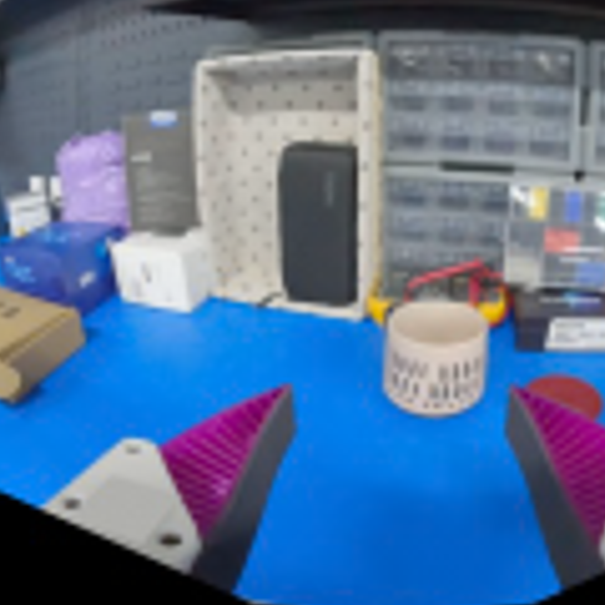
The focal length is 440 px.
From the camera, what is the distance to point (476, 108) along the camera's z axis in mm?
496

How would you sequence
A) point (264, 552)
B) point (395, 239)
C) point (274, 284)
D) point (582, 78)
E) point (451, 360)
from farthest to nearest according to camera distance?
point (274, 284) → point (395, 239) → point (582, 78) → point (451, 360) → point (264, 552)

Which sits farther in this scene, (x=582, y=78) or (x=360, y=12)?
(x=360, y=12)

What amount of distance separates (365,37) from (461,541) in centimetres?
57.8

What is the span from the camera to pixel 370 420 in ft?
1.36

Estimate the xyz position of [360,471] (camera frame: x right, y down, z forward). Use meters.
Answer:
(0.043, 0.146, 0.356)

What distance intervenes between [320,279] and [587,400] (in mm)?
368

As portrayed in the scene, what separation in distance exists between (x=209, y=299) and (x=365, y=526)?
1.489 feet

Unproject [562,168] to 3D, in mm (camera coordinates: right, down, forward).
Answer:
(337, -168, 486)

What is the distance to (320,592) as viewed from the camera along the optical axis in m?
0.25

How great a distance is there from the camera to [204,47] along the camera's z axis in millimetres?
777

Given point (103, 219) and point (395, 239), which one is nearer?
point (395, 239)

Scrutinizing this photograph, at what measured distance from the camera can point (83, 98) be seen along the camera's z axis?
96.0cm

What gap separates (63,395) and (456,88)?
623mm

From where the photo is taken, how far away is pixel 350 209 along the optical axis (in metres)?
0.53

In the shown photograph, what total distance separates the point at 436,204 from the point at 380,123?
0.14m

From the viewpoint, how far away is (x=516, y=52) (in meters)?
0.44

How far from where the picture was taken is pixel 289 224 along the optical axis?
0.57 metres

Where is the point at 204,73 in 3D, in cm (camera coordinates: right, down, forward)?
(-14.7, -30.1, 53.4)

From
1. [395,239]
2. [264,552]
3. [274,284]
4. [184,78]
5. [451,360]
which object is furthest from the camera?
[184,78]

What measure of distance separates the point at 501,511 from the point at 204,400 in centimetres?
30.8

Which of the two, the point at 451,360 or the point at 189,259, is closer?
the point at 451,360

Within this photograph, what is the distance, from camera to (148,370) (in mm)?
510
